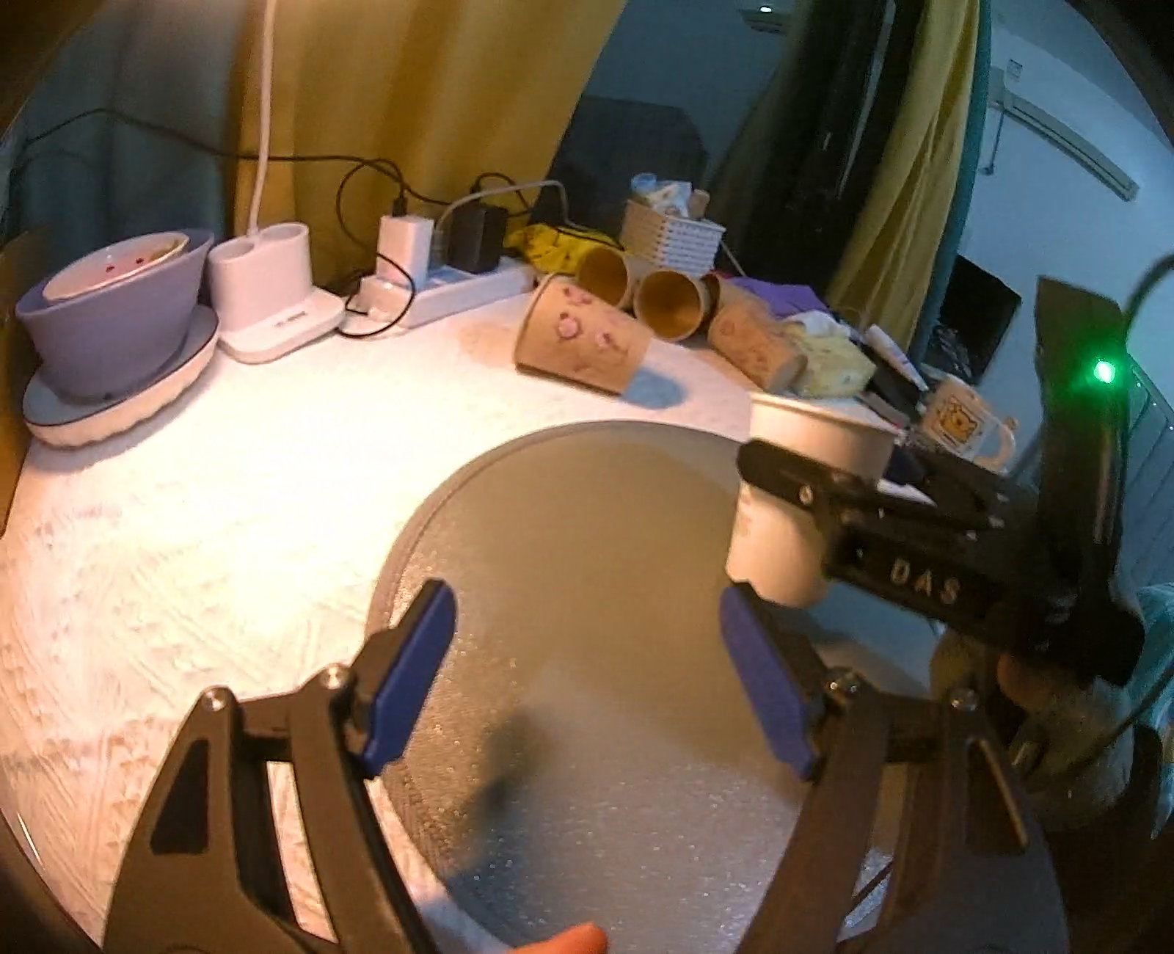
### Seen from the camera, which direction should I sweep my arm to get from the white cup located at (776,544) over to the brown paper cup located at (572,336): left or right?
left

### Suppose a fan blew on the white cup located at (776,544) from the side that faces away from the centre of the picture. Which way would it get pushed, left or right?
left

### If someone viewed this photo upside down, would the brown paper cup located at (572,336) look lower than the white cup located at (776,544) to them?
yes

